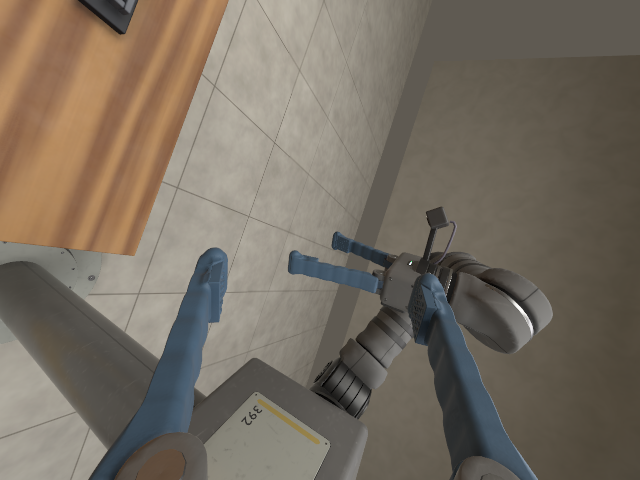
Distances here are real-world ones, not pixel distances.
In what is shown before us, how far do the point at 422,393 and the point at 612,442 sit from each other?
2.640m

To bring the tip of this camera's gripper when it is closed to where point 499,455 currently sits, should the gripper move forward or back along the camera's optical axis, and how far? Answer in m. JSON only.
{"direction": "back", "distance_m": 0.105}

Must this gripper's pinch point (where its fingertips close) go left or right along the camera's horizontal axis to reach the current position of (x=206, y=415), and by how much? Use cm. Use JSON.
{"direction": "left", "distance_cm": 18.8}

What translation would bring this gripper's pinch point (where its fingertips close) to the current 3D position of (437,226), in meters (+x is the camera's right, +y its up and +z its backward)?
(0.149, 0.045, -0.147)

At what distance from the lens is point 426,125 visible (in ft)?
18.803

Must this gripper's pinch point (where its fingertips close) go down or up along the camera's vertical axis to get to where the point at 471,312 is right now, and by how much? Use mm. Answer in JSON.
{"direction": "down", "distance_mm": 56}

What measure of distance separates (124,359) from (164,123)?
0.483m

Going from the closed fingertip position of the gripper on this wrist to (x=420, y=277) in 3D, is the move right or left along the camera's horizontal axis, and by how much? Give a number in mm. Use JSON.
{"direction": "right", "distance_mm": 65}

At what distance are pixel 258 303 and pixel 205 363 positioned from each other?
2.029ft

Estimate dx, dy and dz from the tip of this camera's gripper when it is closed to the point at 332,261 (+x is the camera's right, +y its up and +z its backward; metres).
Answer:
(0.181, -0.285, -3.506)

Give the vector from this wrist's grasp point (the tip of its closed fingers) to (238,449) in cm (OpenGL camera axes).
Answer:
(-12.2, -28.4, -20.2)

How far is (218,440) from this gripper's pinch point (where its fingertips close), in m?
0.380

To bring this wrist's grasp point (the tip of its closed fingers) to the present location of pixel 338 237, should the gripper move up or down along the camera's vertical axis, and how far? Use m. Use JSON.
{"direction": "up", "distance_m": 0.033}

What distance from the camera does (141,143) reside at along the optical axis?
419 mm

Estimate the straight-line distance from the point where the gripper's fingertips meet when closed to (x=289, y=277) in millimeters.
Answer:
2578

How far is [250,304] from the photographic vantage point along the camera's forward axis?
87.76 inches

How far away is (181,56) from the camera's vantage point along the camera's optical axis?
0.436 meters

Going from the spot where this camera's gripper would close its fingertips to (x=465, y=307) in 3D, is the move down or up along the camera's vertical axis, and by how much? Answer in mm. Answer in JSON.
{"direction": "down", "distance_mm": 50}

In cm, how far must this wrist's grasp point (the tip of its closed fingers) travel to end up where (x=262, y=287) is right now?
224.5

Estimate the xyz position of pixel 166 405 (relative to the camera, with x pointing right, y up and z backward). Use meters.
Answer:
(-0.042, -0.046, -0.070)
